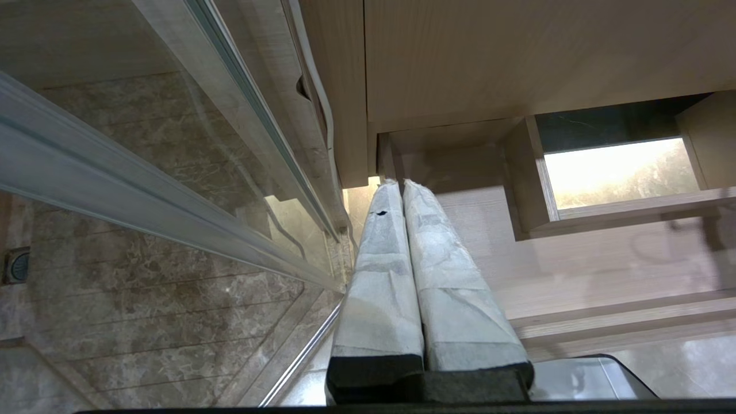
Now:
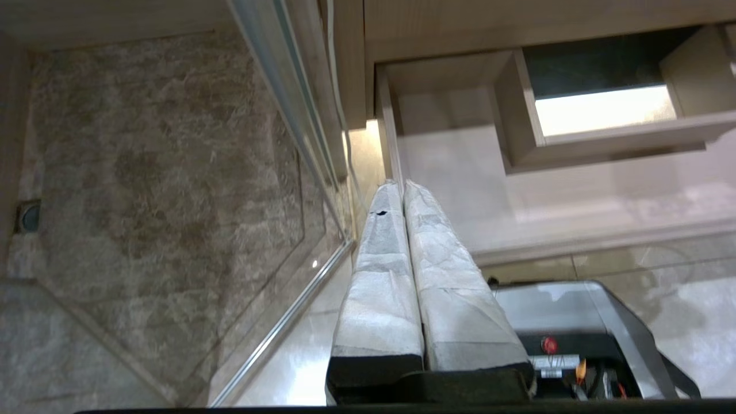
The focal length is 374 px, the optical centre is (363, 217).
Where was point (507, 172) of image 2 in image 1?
[517, 238]
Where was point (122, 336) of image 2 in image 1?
[114, 396]
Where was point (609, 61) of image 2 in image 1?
[623, 113]
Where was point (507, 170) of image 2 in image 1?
[517, 235]
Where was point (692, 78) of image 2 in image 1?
[710, 138]
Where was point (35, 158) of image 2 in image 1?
[25, 203]
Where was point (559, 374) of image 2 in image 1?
out of view
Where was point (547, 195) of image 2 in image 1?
[559, 262]
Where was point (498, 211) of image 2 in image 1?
[507, 280]
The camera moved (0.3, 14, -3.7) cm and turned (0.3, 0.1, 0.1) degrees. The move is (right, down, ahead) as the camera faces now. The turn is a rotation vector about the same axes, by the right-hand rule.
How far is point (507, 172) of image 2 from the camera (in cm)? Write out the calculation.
Same point in image 1: (517, 238)
Lens distortion: small
With the camera's turn undone = (517, 238) rotated by (-0.3, -0.1, -0.1) degrees = (516, 240)
Disparity in y = 240 − 172 = 68 px
Pixels from centre = 240 − 217 = 23 px
Depth = (focal length × move down − pixels from centre × move ahead) / disparity = (374 × 14 − 23 × (-3.7)) / 68 = (5236 − (-85.1)) / 68 = 5321.1 / 68 = 78.3 cm
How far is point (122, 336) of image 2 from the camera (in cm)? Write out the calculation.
Same point in image 1: (114, 396)
Lens distortion: small
With the camera's turn undone = (114, 396) rotated by (-0.3, -0.1, -0.1) degrees = (113, 399)
Disparity in y = 399 − 336 = 63 px
Pixels from centre = 399 − 217 = 182 px
Depth = (focal length × move down − pixels from centre × move ahead) / disparity = (374 × 14 − 182 × (-3.7)) / 63 = (5236 − (-673.4)) / 63 = 5909.4 / 63 = 93.8 cm
